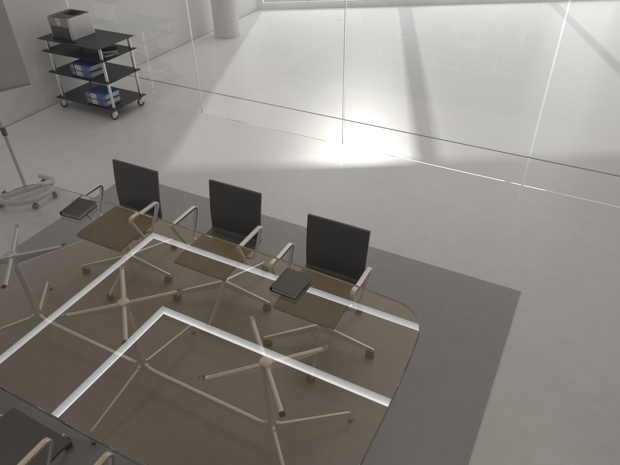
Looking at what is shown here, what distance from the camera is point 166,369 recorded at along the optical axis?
253cm

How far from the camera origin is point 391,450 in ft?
9.69

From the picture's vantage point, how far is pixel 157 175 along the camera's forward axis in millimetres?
3853

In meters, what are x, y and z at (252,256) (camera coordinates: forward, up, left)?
(3.19, -0.14, 0.34)

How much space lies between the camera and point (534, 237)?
4466 millimetres

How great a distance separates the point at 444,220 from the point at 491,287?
2.90 ft

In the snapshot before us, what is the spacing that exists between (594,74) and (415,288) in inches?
89.6

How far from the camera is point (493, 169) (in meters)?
5.16

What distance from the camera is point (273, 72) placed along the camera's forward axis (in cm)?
573

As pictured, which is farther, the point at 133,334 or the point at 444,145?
the point at 444,145

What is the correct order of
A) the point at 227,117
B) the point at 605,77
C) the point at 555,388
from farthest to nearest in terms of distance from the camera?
the point at 227,117
the point at 605,77
the point at 555,388

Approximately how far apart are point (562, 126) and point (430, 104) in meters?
1.17

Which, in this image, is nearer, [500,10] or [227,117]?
[500,10]

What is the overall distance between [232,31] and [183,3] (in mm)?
641

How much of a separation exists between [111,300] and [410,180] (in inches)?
127

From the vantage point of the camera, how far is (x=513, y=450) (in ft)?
9.67

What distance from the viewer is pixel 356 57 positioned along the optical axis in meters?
5.19

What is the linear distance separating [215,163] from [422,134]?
83.2 inches

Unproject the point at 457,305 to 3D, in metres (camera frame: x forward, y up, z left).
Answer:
(3.84, -0.52, -1.05)

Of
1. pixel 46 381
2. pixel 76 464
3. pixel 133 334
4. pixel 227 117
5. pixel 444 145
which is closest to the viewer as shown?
pixel 46 381

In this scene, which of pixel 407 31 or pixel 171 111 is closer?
pixel 407 31

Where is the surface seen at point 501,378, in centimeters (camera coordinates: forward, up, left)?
(333, -91, -118)

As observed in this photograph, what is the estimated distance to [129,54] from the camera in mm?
6563
